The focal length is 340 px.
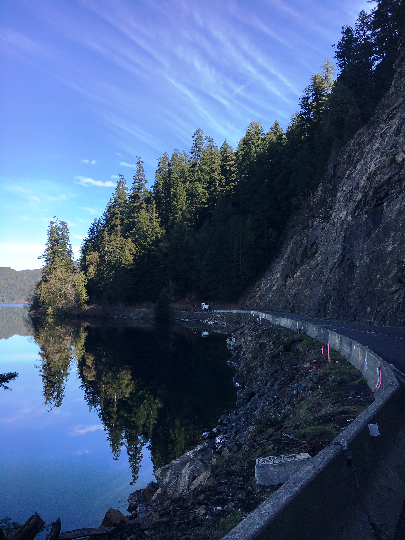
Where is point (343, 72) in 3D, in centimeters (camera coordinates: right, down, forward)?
(1511, -2119, 3666)

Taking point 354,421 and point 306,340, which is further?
point 306,340

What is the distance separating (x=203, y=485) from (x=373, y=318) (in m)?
18.9

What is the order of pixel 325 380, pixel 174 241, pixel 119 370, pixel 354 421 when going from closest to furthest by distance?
1. pixel 354 421
2. pixel 325 380
3. pixel 119 370
4. pixel 174 241

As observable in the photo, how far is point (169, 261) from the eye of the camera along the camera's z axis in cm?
7412

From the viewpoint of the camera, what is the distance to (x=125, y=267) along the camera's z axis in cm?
7962

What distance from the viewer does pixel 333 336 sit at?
13.9m

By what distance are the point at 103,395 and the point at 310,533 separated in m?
19.1

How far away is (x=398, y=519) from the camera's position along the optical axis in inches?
143

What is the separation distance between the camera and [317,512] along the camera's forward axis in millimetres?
2984

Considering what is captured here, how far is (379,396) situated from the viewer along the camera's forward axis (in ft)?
18.2

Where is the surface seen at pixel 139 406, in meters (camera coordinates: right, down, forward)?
(-3.29, 7.13, 17.81)

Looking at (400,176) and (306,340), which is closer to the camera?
(306,340)

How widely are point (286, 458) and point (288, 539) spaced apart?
8.32 ft

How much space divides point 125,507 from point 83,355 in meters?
24.9

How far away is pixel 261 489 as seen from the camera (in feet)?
16.4

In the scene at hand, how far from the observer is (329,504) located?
10.4ft

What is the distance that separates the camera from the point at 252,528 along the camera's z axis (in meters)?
2.43

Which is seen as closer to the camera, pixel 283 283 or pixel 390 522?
pixel 390 522

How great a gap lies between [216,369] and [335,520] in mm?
22701

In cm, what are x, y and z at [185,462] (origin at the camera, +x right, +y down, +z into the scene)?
(-42, 478, 851)

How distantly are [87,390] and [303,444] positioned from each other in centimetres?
1821

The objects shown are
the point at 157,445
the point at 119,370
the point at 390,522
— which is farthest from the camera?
the point at 119,370
